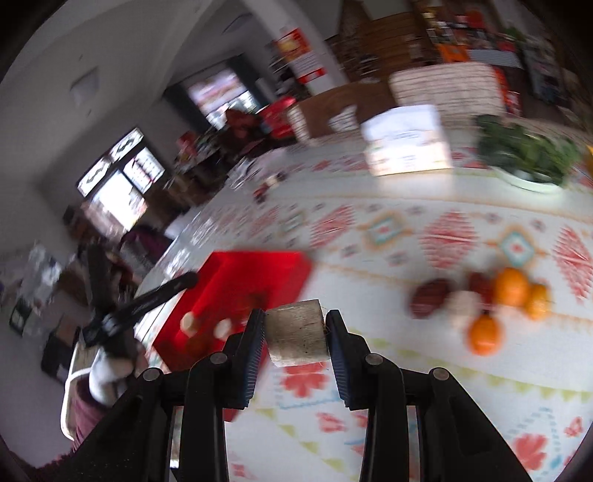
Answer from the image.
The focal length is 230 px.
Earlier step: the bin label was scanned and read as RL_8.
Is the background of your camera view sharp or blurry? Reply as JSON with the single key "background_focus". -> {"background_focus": "blurry"}
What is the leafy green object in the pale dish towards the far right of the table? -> It looks like a leafy green plant, or a bunch of greens, in a shallow dish.
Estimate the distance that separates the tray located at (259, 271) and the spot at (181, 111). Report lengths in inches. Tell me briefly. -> Around 245.1 inches.
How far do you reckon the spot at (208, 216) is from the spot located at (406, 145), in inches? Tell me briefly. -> They're about 26.6 inches apart.
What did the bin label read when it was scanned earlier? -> The bin label read RL_8.
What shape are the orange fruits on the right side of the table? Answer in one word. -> Round
